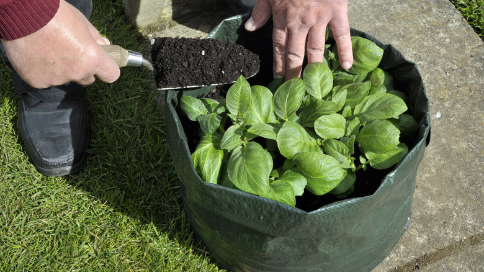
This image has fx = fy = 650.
The green leaf at x=250, y=169 — how wide is it in reality? Measure in millimetres. Answer in a sentence.
Answer: In reality, the green leaf at x=250, y=169 is 57 millimeters wide.
Give the true size of the leafy foliage along its longest axis. Measure in millimetres. Answer in a sentence.
Answer: Judging from the image, the leafy foliage is about 290 millimeters long.
What's the pile of compost's width? Measure in millimetres. Answer in a sentence.
Answer: The breadth of the pile of compost is about 65 millimeters.
What's the minimum gripper opening that fits around the black shoe at x=53, y=126? Measure in millimetres. Answer in a sentence.
Answer: From the image, the width of the black shoe at x=53, y=126 is estimated at 122 millimeters.
how far away is the pile of compost from the camera in this shot
Measure in millimetres. Answer in a sentence.
Answer: From the look of it, the pile of compost is 950 millimeters from the camera.
Is the black shoe at x=53, y=126 nearer the camera than the leafy foliage, or is it the reverse? Answer in a sentence.
Answer: Of the leafy foliage and the black shoe at x=53, y=126, the one nearer the lens is the leafy foliage.
